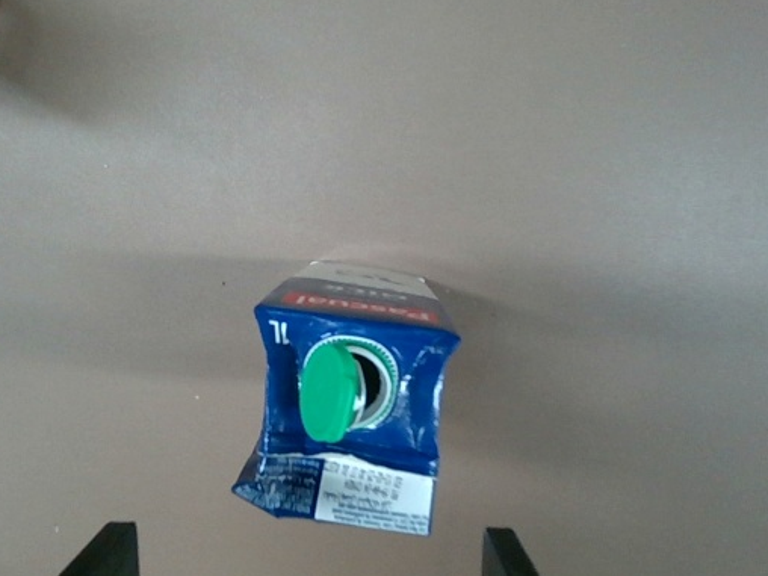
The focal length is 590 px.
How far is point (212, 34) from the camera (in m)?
0.357
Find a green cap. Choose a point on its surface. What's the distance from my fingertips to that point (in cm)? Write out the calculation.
Where the fingertips would meet: at (311, 559), depth ≈ 16.4 cm
Green cap: at (331, 369), depth ≈ 17.6 cm
Ahead = object depth - fingertip depth = 17.6 - 16.4 = 1.2 cm
Right of the fingertips ≈ 0.6 cm
Down from the fingertips ≈ -5.3 cm
Total distance = √(ahead² + right² + down²) = √(1.2² + 0.6² + (-5.3)²) = 5.5 cm
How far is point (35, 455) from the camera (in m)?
0.419
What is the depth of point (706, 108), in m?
0.353
